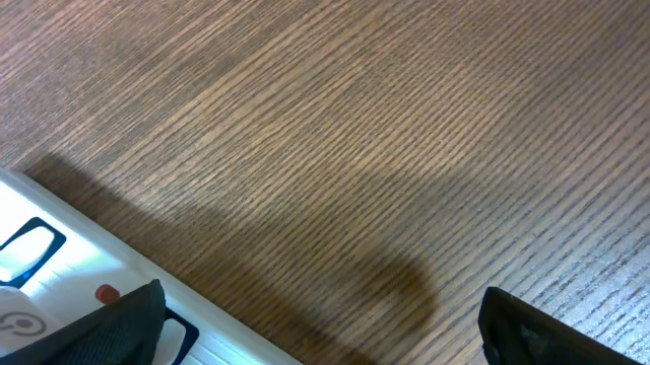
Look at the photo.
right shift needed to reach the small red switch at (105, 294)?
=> No
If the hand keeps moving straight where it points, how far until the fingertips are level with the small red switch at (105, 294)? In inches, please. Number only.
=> 0.3
